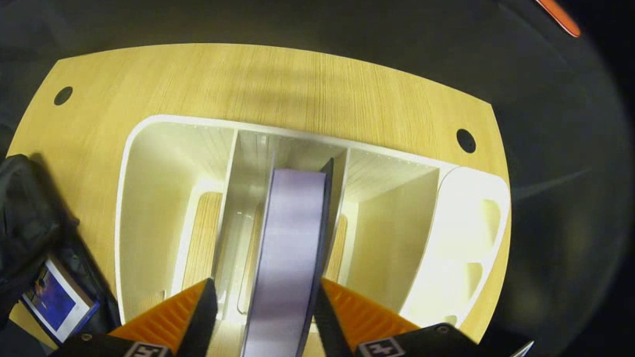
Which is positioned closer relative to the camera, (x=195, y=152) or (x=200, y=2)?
(x=195, y=152)

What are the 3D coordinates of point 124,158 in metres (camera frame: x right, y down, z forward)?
(-0.141, -0.019, 0.147)

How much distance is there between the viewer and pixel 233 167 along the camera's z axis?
0.175m

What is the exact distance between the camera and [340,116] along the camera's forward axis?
1.264 ft

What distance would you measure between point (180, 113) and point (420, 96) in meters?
0.427

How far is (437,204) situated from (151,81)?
0.470 meters

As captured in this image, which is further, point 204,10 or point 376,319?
point 204,10

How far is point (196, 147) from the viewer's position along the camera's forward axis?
19.8 cm

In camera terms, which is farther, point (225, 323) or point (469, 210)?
point (225, 323)

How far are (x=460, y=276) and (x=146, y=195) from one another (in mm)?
303

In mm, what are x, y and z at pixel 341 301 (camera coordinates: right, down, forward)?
(16, 69, 114)

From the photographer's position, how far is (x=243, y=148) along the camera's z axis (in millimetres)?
193

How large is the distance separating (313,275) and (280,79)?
369 millimetres

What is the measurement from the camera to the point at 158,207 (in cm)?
21.5

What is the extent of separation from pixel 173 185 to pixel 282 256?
200 mm

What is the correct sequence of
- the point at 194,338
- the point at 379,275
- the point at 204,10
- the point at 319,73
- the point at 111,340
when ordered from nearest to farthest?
the point at 111,340, the point at 194,338, the point at 379,275, the point at 204,10, the point at 319,73

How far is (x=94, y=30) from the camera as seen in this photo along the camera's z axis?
0.257m

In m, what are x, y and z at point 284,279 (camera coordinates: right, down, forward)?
(-0.013, 0.051, 0.104)

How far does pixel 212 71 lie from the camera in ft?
1.220

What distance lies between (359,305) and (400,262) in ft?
0.386

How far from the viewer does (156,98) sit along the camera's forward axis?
341mm

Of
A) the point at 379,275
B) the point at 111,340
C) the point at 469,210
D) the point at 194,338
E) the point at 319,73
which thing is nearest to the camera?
the point at 111,340

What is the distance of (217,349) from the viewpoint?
253 millimetres
